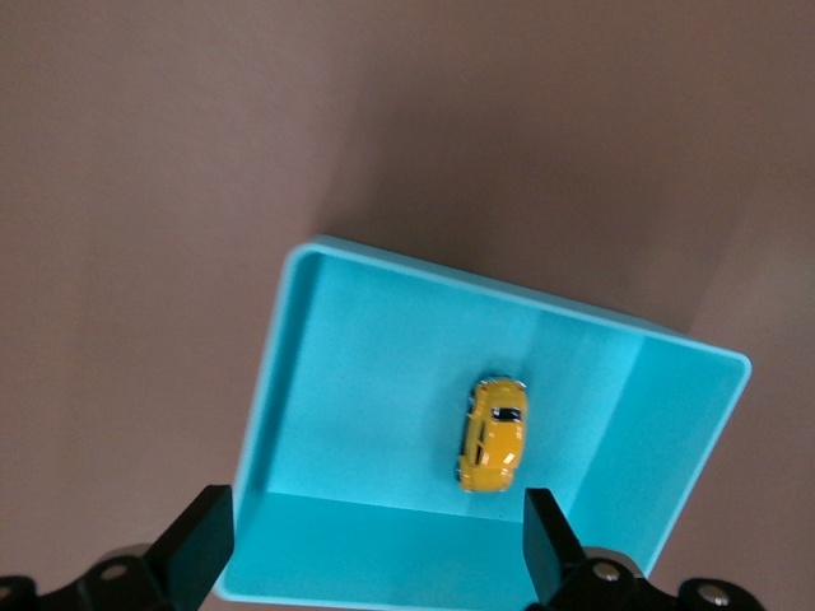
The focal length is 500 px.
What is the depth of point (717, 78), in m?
0.38
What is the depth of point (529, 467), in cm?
45.2
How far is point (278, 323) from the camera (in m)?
0.27
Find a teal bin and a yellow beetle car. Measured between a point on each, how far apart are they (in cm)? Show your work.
Teal bin: at (354, 516), depth ≈ 41.5 cm
Yellow beetle car: at (497, 420), depth ≈ 39.1 cm
Difference across the image ≈ 14.4 cm
Depth difference = 41.5 - 39.1 = 2.4 cm
Total distance = sqrt(difference across the image^2 + depth difference^2) = sqrt(14.4^2 + 2.4^2) = 14.6 cm
